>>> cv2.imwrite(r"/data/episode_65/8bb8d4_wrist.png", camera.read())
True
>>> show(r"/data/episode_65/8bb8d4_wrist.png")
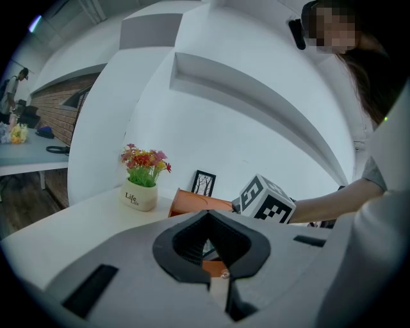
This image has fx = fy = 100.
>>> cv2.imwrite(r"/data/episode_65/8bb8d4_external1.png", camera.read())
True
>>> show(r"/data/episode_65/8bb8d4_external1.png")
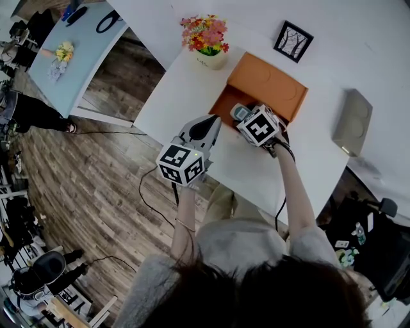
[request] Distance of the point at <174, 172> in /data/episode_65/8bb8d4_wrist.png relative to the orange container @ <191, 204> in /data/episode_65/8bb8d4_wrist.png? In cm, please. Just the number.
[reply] 28.4
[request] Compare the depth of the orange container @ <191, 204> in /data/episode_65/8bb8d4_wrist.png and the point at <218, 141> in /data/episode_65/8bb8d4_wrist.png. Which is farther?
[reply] point at <218, 141> in /data/episode_65/8bb8d4_wrist.png
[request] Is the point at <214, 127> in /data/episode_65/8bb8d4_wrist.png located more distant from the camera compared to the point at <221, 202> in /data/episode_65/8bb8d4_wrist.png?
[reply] yes
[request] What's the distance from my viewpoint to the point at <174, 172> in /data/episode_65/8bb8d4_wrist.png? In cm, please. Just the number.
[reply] 52.0
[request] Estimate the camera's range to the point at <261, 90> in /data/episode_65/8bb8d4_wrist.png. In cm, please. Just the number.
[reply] 46.4
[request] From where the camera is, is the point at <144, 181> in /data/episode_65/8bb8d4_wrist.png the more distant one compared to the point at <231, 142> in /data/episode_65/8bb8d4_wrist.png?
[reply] no
